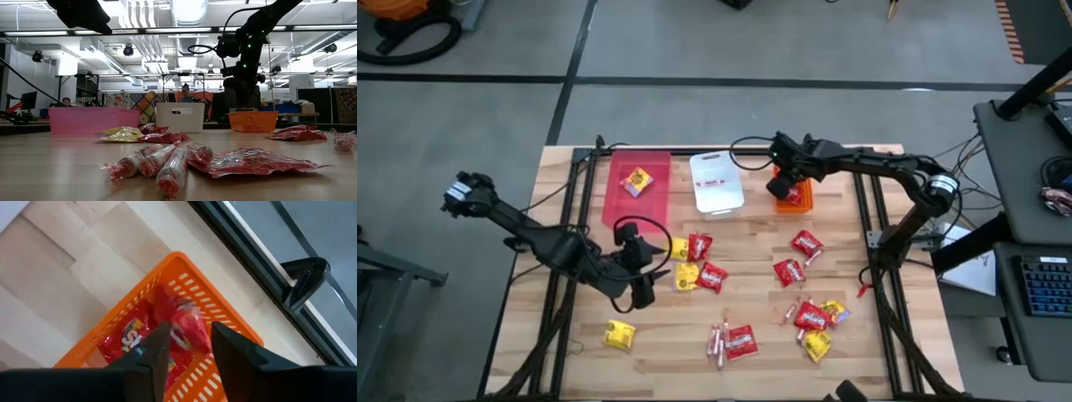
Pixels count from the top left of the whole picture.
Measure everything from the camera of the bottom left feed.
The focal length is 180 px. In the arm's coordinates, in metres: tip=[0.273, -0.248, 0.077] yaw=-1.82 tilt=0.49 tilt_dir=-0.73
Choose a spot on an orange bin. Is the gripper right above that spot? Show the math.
Orange bin: pixel (209, 378)
Spot straight below the gripper: (177, 326)
Offset right in the image ≈ 0.032 m
Offset up in the image ≈ -0.049 m
Image right, in the arm's axes = (cos(yaw), sin(yaw)) = (cos(-1.82), sin(-1.82)) = (-0.247, -0.969)
Image up, in the arm's axes = (-sin(yaw), cos(yaw)) = (0.969, -0.247)
Move = offset right × image right + offset up × image up = 0.032 × (-0.247, -0.969) + (-0.049) × (0.969, -0.247) = (-0.055, -0.019) m
New position = tip + move = (0.273, -0.248) + (-0.055, -0.019) = (0.218, -0.267) m
Distance to move = √((-0.055)² + (-0.019)²) = 0.058 m
Lined up (within 0.02 m)? 0.058 ≥ 0.02, so no
